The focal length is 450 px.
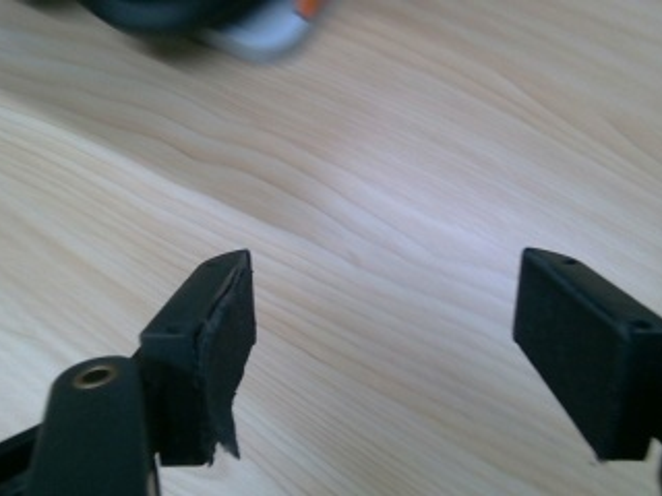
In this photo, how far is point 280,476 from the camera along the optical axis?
0.17 m

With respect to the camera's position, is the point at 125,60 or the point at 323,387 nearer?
the point at 323,387

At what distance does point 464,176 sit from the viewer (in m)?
0.22

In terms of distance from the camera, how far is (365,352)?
0.19 meters

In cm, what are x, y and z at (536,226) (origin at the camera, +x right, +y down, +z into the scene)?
(9.6, -1.0, 20.6)

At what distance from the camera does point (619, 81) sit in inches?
9.20

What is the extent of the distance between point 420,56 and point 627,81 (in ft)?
0.37

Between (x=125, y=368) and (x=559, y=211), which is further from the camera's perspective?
(x=559, y=211)

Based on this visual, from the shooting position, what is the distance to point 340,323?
0.19 meters

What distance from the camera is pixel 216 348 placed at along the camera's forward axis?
73 millimetres

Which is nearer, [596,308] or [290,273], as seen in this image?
[596,308]

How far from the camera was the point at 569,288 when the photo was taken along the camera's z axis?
0.08 metres

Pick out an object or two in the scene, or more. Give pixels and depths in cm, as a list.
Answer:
- rack (265, 27): 24.6 cm

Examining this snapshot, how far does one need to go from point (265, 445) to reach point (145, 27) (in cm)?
20.5

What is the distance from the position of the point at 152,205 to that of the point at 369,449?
0.15 m

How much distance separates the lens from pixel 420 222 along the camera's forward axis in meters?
0.21

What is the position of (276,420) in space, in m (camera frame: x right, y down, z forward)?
(-0.022, 0.069, 0.181)

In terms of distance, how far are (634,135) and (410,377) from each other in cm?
16.8
